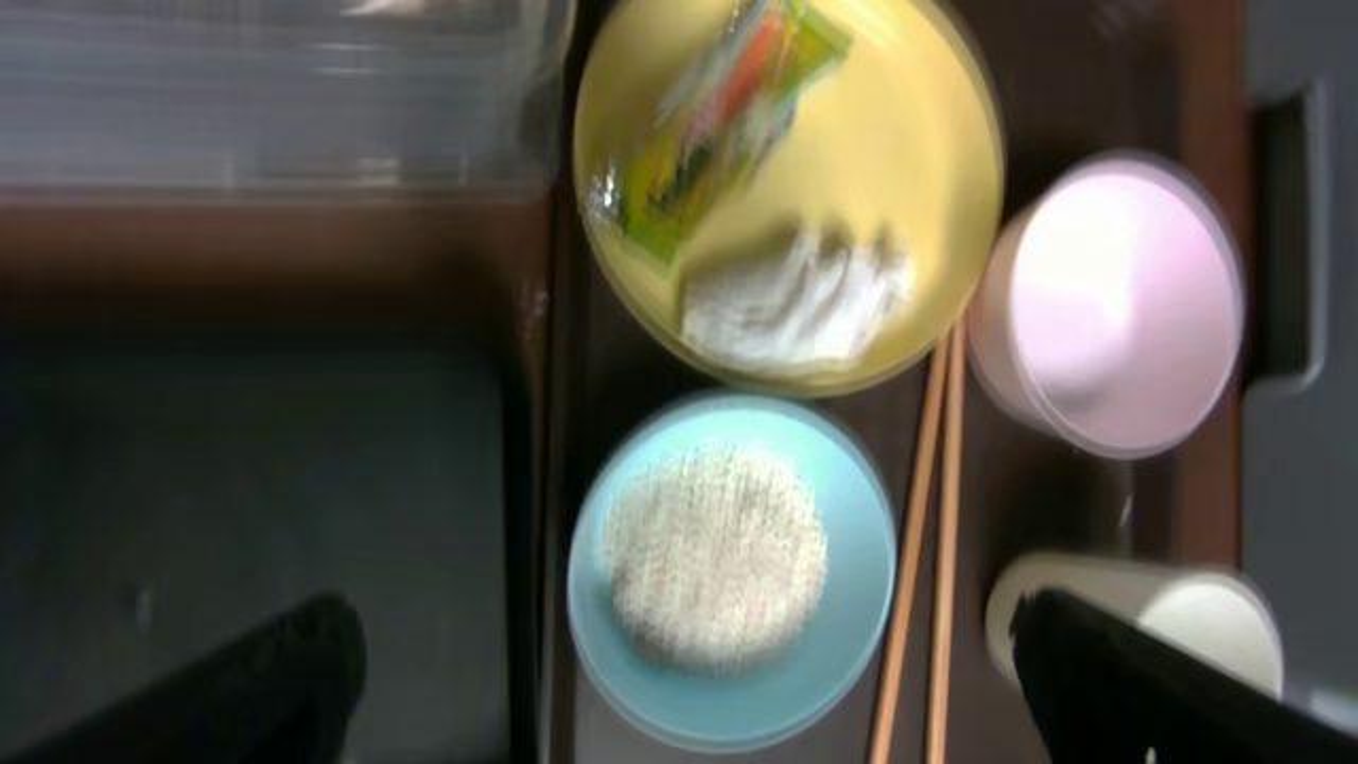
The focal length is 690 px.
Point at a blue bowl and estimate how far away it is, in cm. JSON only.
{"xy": [709, 714], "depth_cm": 26.1}
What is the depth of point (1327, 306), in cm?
32.7
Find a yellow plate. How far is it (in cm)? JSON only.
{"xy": [888, 160], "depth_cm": 30.8}
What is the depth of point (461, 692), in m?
0.26
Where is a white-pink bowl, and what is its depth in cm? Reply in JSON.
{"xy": [1106, 317], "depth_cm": 33.1}
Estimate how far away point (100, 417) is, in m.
0.23
